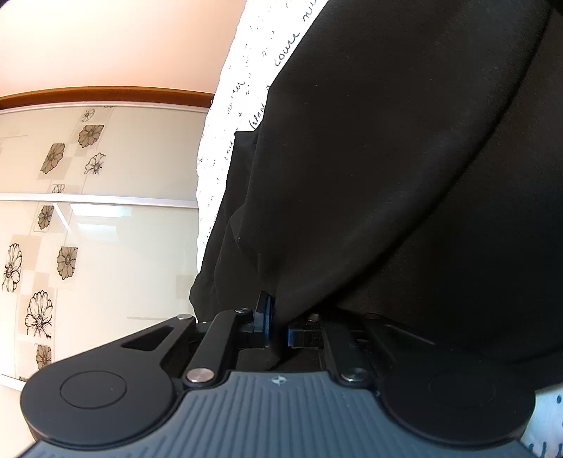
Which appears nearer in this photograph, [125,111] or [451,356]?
[451,356]

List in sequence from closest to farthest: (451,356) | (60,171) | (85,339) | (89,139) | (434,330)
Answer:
(451,356), (434,330), (85,339), (60,171), (89,139)

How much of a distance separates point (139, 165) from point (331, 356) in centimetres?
124.2

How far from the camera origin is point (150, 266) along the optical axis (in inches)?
33.76

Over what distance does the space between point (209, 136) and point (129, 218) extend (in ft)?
1.831

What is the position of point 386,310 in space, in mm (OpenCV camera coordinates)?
(43, 29, 98)

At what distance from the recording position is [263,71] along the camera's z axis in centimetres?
25.4

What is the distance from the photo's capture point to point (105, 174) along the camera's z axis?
961 millimetres

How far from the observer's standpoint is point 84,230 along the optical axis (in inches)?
31.76

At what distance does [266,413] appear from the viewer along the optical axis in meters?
0.045

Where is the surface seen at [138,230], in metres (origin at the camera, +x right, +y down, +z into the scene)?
(-0.544, -0.033, 0.901)

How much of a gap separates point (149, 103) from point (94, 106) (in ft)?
1.173

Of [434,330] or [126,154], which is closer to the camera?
[434,330]

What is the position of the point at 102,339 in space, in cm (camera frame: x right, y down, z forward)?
(-59.2, 33.6, 67.8)

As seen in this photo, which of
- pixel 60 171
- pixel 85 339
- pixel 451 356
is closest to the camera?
pixel 451 356

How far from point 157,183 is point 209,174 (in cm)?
66.6

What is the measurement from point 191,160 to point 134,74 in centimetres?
71.8

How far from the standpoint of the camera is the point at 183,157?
3.816 feet

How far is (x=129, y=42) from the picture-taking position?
940 mm

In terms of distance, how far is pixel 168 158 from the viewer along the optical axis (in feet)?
3.692

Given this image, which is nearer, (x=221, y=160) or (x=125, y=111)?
(x=221, y=160)

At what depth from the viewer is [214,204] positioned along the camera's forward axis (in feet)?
1.445

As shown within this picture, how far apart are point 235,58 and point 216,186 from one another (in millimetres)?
260
